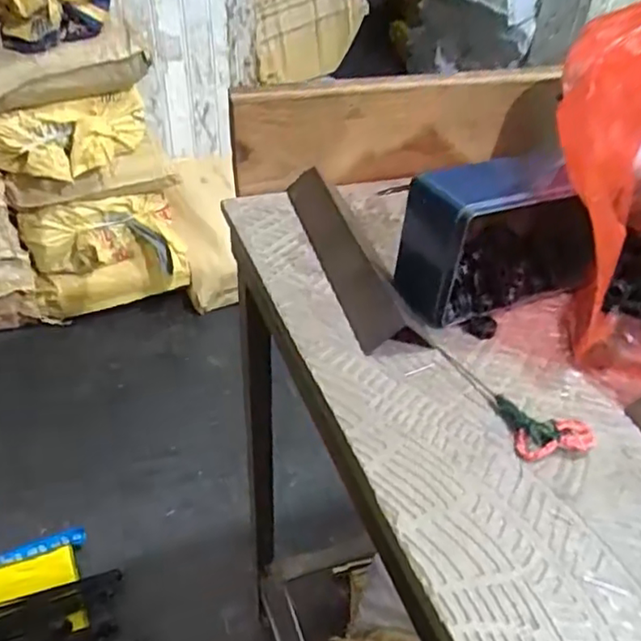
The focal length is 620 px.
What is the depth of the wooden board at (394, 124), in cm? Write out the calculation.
Opposite edges: (230, 145), (556, 109)
Actual span ≈ 32.1 cm
Span in pixels = √((556 - 230)² + (145 - 109)²) = 328 px
Distance = focal length × actual span / span in pixels = 620 × 32.1 / 328 = 60.7 cm
